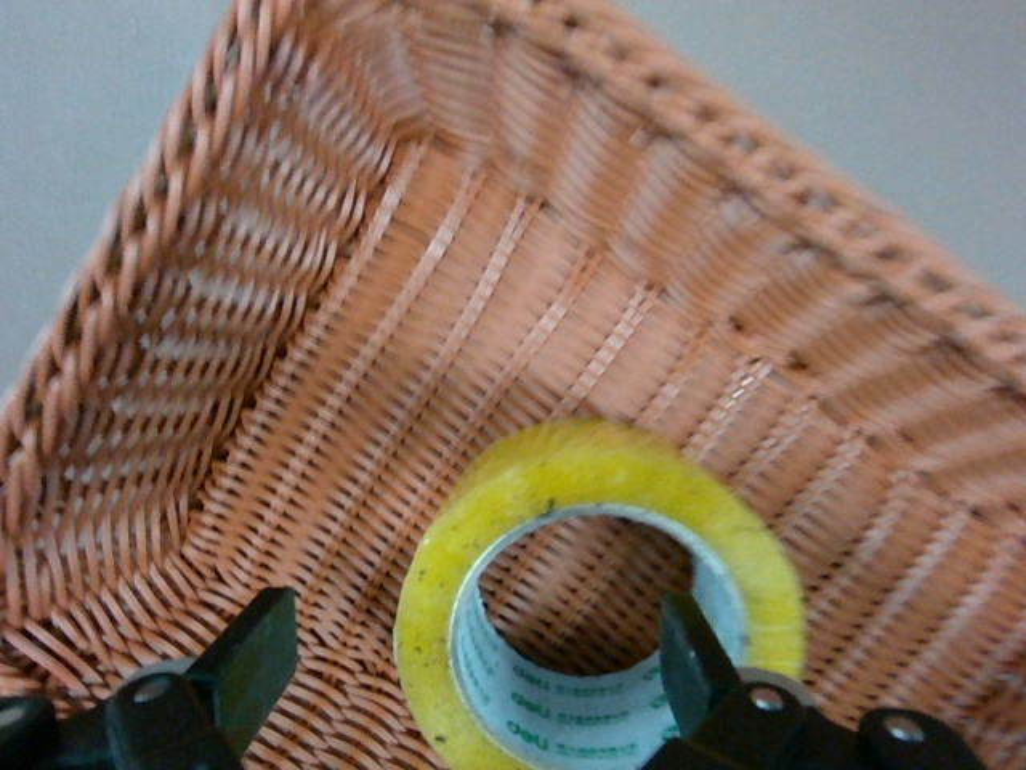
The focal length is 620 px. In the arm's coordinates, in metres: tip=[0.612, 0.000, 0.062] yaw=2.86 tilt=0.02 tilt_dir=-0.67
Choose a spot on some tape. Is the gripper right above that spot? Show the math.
Tape: pixel (489, 709)
Spot straight below the gripper: (491, 554)
Error right in the image ≈ 0.001 m
Error up in the image ≈ -0.034 m
Image right, in the arm's axes = (cos(yaw), sin(yaw)) = (cos(2.86), sin(2.86)) = (-0.961, 0.278)
Image up, in the arm's axes = (-sin(yaw), cos(yaw)) = (-0.278, -0.961)
Move = error right × image right + error up × image up = 0.001 × (-0.961, 0.278) + (-0.034) × (-0.278, -0.961) = (0.008, 0.033) m
Goal = tip + move = (0.612, 0.000) + (0.008, 0.033) = (0.620, 0.033) m
Length of the move = √(0.008² + 0.033²) = 0.034 m
Lined up (within 0.02 m)? 0.034 ≥ 0.02, so no
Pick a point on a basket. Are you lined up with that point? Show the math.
Basket: pixel (414, 231)
Spot straight below the gripper: (491, 554)
Error right in the image ≈ -0.023 m
Error up in the image ≈ 0.112 m
Image right, in the arm's axes = (cos(yaw), sin(yaw)) = (cos(2.86), sin(2.86)) = (-0.961, 0.278)
Image up, in the arm's axes = (-sin(yaw), cos(yaw)) = (-0.278, -0.961)
Move = error right × image right + error up × image up = -0.023 × (-0.961, 0.278) + 0.112 × (-0.278, -0.961) = (-0.009, -0.114) m
Goal = tip + move = (0.612, 0.000) + (-0.009, -0.114) = (0.603, -0.114) m
Length of the move = √((-0.009)² + (-0.114)²) = 0.114 m
Lined up (within 0.02 m)? 0.114 ≥ 0.02, so no
